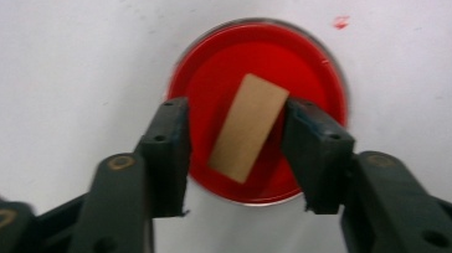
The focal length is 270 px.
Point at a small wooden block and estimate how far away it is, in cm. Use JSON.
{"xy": [260, 99], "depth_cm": 9.2}
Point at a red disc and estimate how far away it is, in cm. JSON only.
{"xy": [263, 47], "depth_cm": 10.9}
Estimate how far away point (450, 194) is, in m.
0.12
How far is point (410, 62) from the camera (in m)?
0.11
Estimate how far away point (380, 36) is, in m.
0.11
